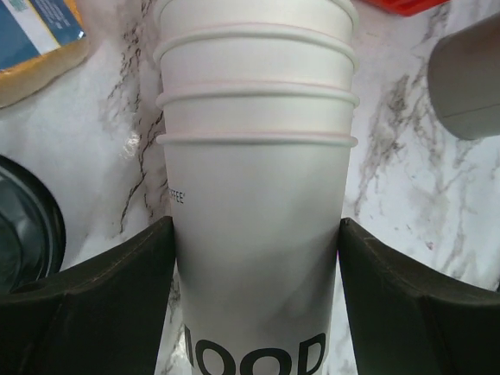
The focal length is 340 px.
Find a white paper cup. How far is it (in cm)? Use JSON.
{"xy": [257, 199], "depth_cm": 10.8}
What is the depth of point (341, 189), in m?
0.129
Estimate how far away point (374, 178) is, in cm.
28.0
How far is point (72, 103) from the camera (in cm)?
18.9
